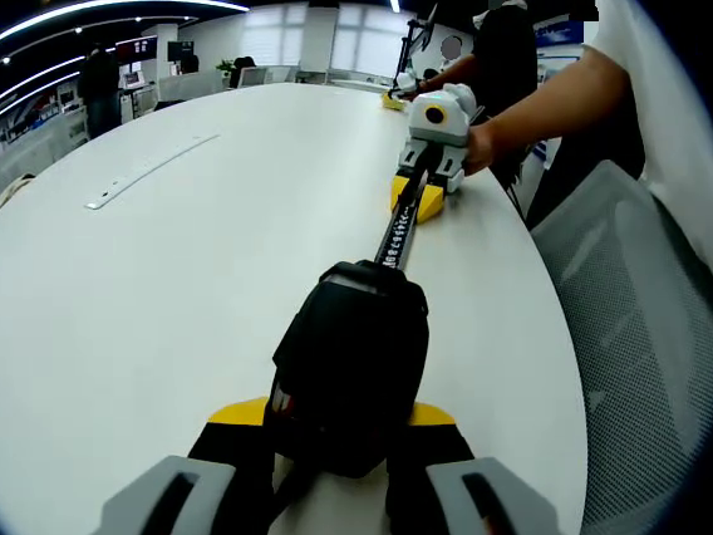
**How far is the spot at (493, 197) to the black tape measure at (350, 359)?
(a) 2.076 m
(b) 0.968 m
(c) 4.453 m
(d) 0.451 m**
(d) 0.451 m

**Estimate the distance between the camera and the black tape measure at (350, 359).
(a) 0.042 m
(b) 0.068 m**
(b) 0.068 m

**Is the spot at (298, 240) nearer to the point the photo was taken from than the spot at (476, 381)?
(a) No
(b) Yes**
(a) No

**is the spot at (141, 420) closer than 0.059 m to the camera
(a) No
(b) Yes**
(a) No

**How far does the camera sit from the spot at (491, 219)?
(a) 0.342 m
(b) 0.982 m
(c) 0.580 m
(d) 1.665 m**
(a) 0.342 m

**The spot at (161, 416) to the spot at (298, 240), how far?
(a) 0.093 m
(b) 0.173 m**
(b) 0.173 m

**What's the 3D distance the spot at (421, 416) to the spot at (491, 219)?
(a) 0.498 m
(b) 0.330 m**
(b) 0.330 m

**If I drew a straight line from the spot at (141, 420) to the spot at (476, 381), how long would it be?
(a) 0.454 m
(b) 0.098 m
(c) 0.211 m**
(c) 0.211 m

